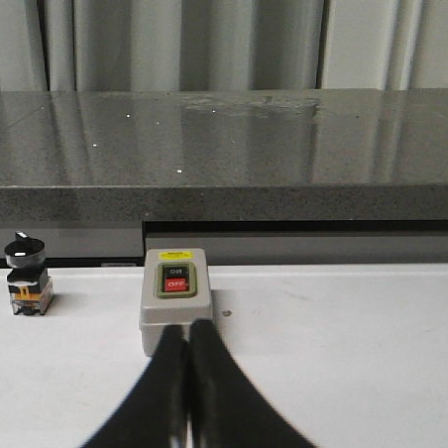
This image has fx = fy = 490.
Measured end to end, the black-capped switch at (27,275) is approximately 7.6 cm.
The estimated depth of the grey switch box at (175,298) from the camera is 40.0 cm.
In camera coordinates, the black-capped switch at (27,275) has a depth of 44.6 cm.
